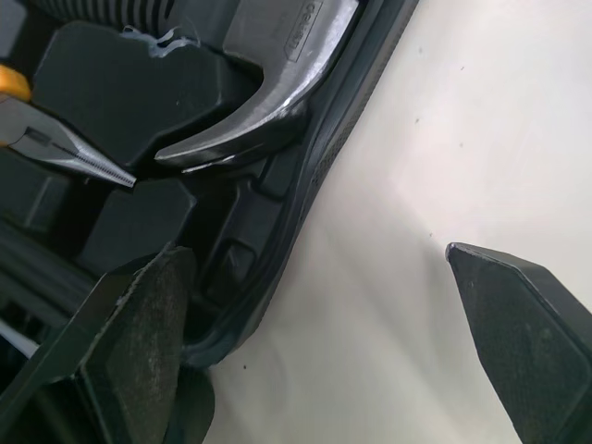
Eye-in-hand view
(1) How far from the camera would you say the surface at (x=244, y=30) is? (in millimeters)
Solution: Roughly 108mm.
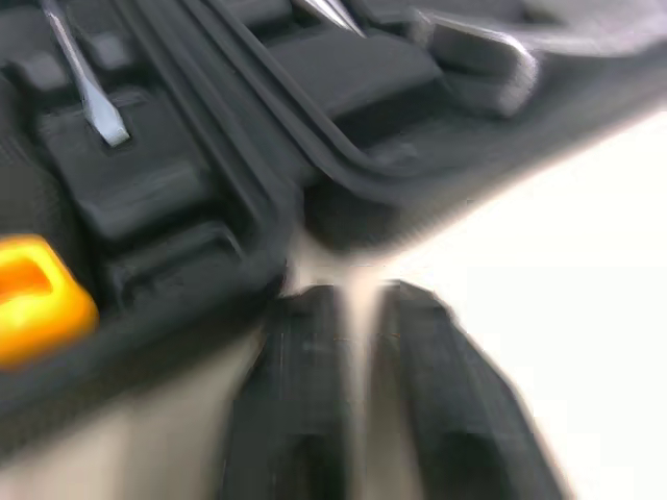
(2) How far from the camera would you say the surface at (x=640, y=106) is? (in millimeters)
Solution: Roughly 117mm.
